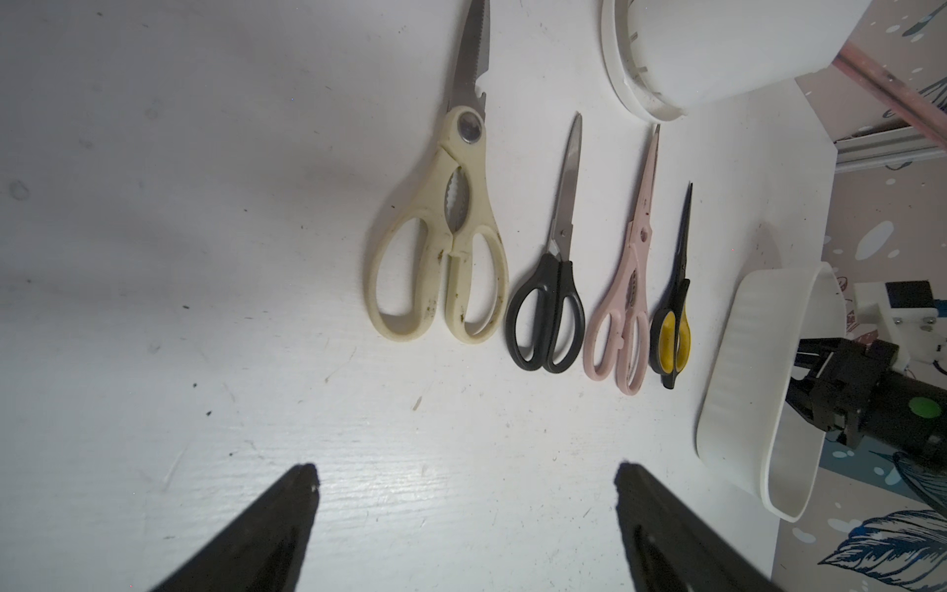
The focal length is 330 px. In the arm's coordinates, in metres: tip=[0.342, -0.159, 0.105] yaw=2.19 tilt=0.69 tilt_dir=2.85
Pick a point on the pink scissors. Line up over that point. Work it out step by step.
Pink scissors: pixel (623, 307)
Where the gripper would land: (372, 383)
Error right in the picture ≈ 0.199 m
Error up in the picture ≈ 0.024 m
Picture right, in the arm's axes = (cos(yaw), sin(yaw)) = (cos(2.19), sin(2.19)) = (-0.580, 0.814)
Picture up, in the arm's axes = (-sin(yaw), cos(yaw)) = (-0.814, -0.580)
Move = error right × picture right + error up × picture up = 0.199 × (-0.580, 0.814) + 0.024 × (-0.814, -0.580) = (-0.135, 0.148) m
Goal = tip + move = (0.342, -0.159) + (-0.135, 0.148) = (0.207, -0.011) m
Length of the move = √((-0.135)² + 0.148²) = 0.200 m
Lined up already (within 0.02 m)? 0.200 ≥ 0.02, so no
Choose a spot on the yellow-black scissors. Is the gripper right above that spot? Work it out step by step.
Yellow-black scissors: pixel (669, 323)
Where the gripper would land: (372, 383)
Error right in the picture ≈ 0.264 m
Error up in the picture ≈ 0.006 m
Picture right, in the arm's axes = (cos(yaw), sin(yaw)) = (cos(2.19), sin(2.19)) = (-0.580, 0.814)
Picture up, in the arm's axes = (-sin(yaw), cos(yaw)) = (-0.814, -0.580)
Move = error right × picture right + error up × picture up = 0.264 × (-0.580, 0.814) + 0.006 × (-0.814, -0.580) = (-0.158, 0.211) m
Goal = tip + move = (0.342, -0.159) + (-0.158, 0.211) = (0.184, 0.052) m
Length of the move = √((-0.158)² + 0.211²) = 0.264 m
Lined up (within 0.02 m)? 0.264 ≥ 0.02, so no
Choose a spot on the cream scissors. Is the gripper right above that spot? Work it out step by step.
Cream scissors: pixel (461, 144)
Where the gripper would land: (372, 383)
Error right in the picture ≈ 0.048 m
Error up in the picture ≈ 0.117 m
Picture right, in the arm's axes = (cos(yaw), sin(yaw)) = (cos(2.19), sin(2.19)) = (-0.580, 0.814)
Picture up, in the arm's axes = (-sin(yaw), cos(yaw)) = (-0.814, -0.580)
Move = error right × picture right + error up × picture up = 0.048 × (-0.580, 0.814) + 0.117 × (-0.814, -0.580) = (-0.123, -0.029) m
Goal = tip + move = (0.342, -0.159) + (-0.123, -0.029) = (0.219, -0.188) m
Length of the move = √((-0.123)² + (-0.029)²) = 0.126 m
Lined up (within 0.02 m)? 0.126 ≥ 0.02, so no
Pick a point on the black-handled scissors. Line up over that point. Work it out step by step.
Black-handled scissors: pixel (550, 278)
Where the gripper would land: (372, 383)
Error right in the picture ≈ 0.117 m
Error up in the picture ≈ 0.048 m
Picture right, in the arm's axes = (cos(yaw), sin(yaw)) = (cos(2.19), sin(2.19)) = (-0.580, 0.814)
Picture up, in the arm's axes = (-sin(yaw), cos(yaw)) = (-0.814, -0.580)
Move = error right × picture right + error up × picture up = 0.117 × (-0.580, 0.814) + 0.048 × (-0.814, -0.580) = (-0.107, 0.067) m
Goal = tip + move = (0.342, -0.159) + (-0.107, 0.067) = (0.235, -0.092) m
Length of the move = √((-0.107)² + 0.067²) = 0.126 m
Lined up already (within 0.02 m)? 0.126 ≥ 0.02, so no
